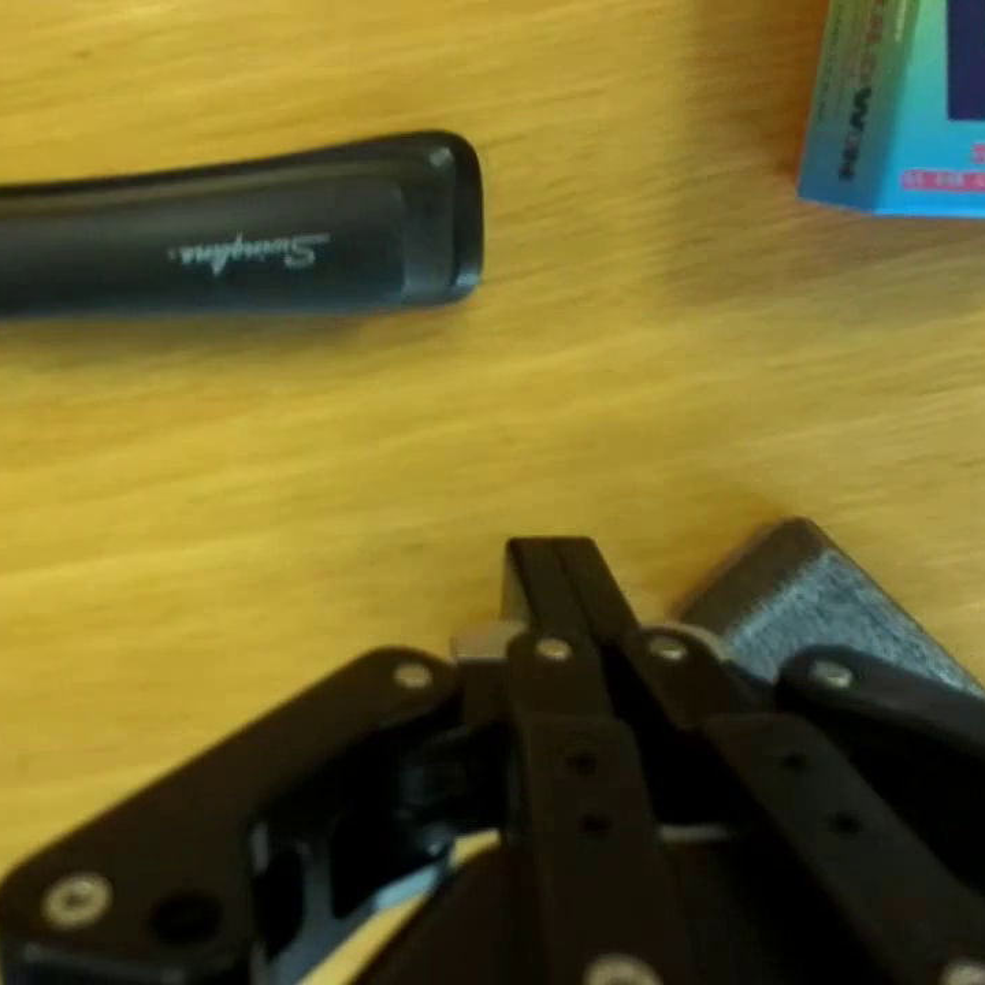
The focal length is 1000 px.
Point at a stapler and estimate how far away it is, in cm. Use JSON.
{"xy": [111, 245], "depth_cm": 22.9}
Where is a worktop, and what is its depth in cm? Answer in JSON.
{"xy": [97, 546], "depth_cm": 30.7}
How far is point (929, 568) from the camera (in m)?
0.310
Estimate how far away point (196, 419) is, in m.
0.292
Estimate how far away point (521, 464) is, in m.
0.298
